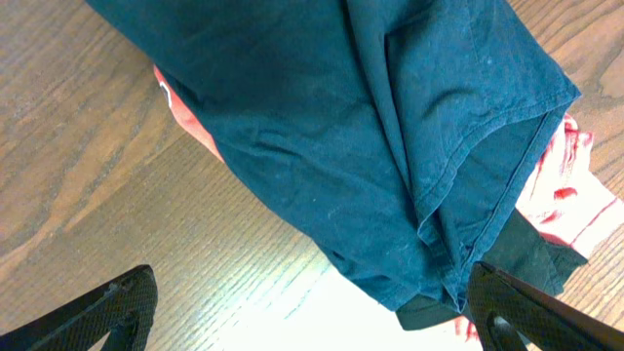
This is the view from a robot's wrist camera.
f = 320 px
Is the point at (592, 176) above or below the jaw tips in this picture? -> The point at (592, 176) appears above the jaw tips in the picture.
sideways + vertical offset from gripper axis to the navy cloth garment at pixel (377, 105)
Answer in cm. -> The gripper should go 4.6 cm right and 2.4 cm up.
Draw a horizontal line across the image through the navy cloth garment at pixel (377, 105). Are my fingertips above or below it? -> In the image, the fingertips are below the navy cloth garment at pixel (377, 105).
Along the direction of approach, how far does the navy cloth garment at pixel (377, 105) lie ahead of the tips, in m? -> About 0.145 m.
